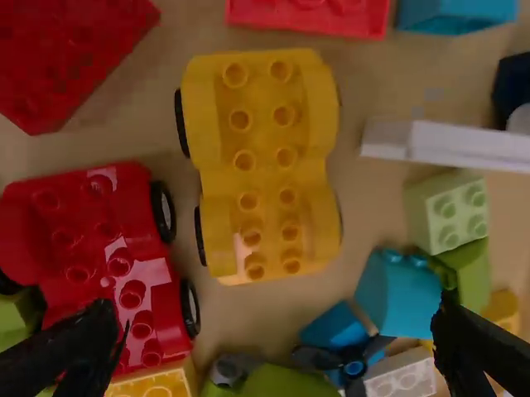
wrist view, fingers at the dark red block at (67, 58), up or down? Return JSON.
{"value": "up"}
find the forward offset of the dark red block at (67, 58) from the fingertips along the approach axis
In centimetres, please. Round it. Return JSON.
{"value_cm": 5}
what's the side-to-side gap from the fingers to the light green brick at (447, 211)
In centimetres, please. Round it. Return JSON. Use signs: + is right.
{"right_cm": 8}
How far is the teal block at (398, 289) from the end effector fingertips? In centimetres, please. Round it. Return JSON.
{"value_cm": 9}
